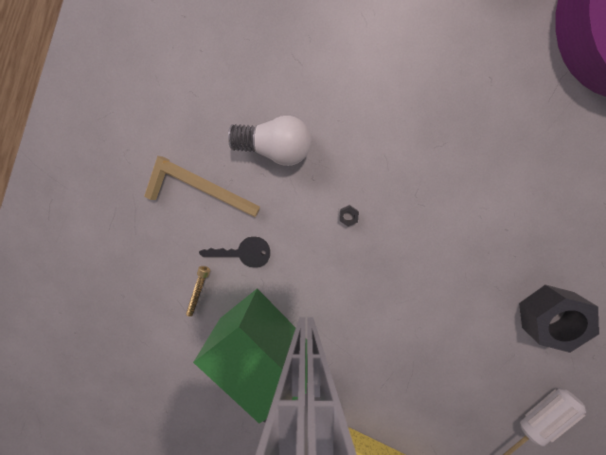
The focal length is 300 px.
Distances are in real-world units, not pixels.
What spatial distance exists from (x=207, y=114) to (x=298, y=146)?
0.074m

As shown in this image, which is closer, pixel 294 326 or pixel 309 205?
pixel 309 205

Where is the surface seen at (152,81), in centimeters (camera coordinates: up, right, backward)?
(9.9, -10.2, -20.3)

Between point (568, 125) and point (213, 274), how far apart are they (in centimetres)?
26.7

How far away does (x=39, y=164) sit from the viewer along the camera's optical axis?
22.6cm

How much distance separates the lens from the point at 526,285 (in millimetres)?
222

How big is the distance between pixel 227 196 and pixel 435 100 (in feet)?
0.501

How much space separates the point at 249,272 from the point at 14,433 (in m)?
0.318

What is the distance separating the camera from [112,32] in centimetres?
19.7

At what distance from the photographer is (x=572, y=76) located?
183 millimetres

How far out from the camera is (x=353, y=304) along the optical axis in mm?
237

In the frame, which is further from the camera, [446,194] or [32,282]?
[32,282]

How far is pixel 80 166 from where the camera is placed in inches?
8.79

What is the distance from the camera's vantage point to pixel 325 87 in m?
0.196

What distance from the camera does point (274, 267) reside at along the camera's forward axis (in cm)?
23.4

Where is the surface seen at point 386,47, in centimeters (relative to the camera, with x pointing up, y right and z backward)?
(11.2, 5.2, -18.7)

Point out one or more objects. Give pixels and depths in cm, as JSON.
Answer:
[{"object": "hex key", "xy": [197, 183], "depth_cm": 21.2}, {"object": "screwdriver", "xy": [550, 418], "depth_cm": 23.3}, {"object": "bolt", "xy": [197, 290], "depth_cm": 23.7}, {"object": "bulb", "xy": [274, 139], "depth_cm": 17.9}, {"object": "block", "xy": [249, 354], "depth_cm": 19.5}, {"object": "nut", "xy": [353, 219], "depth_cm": 21.4}]

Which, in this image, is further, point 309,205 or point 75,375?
point 75,375
